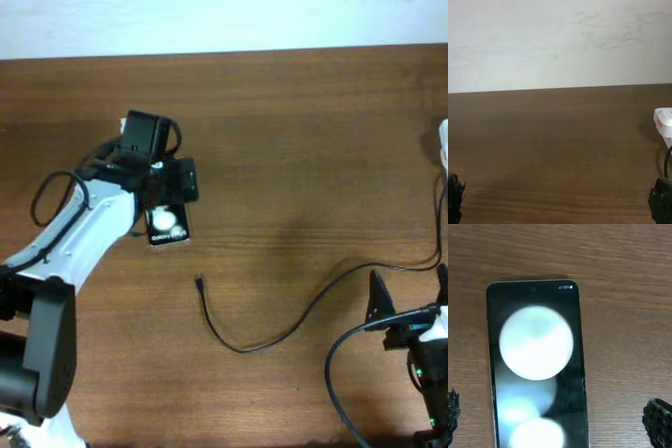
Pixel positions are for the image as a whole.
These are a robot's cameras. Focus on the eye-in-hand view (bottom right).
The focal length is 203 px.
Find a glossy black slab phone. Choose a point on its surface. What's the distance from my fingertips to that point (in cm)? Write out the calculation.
Where the fingertips would meet: pixel (553, 408), depth ~ 9.5 cm
Glossy black slab phone: pixel (534, 342), depth ~ 15.8 cm
Forward = object depth - fingertip depth = 15.8 - 9.5 = 6.3 cm
Right of the fingertips ~ -1.6 cm
Down from the fingertips ~ -2.9 cm
Total distance = sqrt(forward**2 + right**2 + down**2) = sqrt(6.3**2 + (-1.6)**2 + (-2.9)**2) = 7.1 cm
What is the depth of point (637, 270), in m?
0.177
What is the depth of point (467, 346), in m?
0.157
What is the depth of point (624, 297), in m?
0.175
